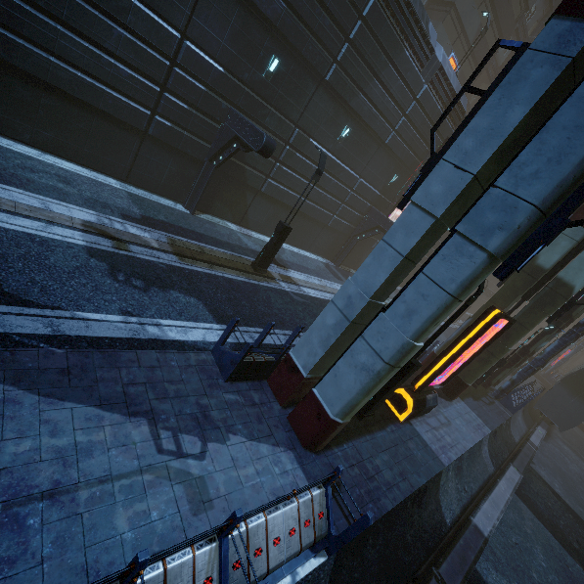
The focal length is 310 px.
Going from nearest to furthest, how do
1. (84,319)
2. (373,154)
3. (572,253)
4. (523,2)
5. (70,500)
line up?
(70,500)
(84,319)
(572,253)
(373,154)
(523,2)

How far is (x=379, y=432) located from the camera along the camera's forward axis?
31.2 feet

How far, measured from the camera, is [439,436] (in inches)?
452

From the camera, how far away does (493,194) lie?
17.3 ft

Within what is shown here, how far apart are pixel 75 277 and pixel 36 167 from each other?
5.80 metres

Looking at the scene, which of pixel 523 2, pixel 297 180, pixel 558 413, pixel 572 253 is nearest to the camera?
pixel 572 253

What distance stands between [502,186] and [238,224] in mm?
14677

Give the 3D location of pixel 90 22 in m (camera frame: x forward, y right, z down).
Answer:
(10.20, -6.33, -8.45)

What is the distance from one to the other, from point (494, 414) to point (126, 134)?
74.4 ft

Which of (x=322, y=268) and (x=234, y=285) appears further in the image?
(x=322, y=268)

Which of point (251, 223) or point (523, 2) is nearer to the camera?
point (251, 223)

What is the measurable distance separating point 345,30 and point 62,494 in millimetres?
18113

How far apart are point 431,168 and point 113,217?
9963 millimetres

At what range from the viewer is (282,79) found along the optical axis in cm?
1423

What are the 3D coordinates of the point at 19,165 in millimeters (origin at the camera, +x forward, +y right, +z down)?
(10106, -8548, -3943)

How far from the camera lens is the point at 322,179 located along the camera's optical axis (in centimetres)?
1862

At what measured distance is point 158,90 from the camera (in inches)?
478

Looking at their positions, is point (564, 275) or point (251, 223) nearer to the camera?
point (564, 275)

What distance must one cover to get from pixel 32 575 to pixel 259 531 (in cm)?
269

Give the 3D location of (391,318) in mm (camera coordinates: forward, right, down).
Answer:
(6217, 2005, 536)

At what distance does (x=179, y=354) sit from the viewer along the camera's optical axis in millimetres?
7466

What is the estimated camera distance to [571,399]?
2262 cm

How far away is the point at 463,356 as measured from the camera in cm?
1154
